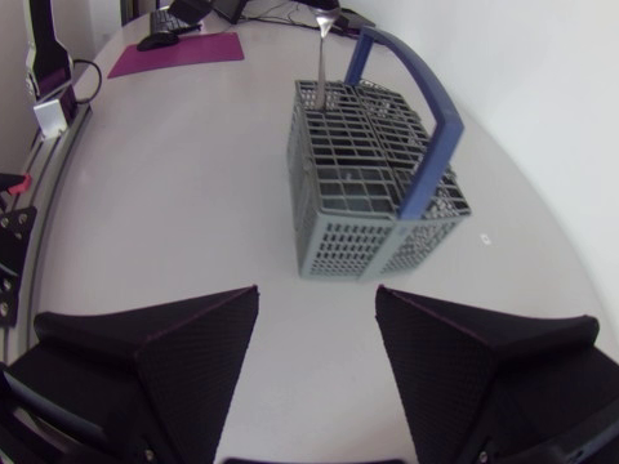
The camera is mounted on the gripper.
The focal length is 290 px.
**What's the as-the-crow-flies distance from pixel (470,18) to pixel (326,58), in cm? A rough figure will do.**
approximately 42 centimetres

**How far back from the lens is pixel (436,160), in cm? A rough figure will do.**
approximately 18 centimetres

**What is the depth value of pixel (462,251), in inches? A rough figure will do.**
approximately 15 inches

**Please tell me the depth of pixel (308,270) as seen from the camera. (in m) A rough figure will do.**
approximately 0.29 metres

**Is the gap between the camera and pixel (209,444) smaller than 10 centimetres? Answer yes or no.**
yes

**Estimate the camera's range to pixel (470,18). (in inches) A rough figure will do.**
approximately 21 inches

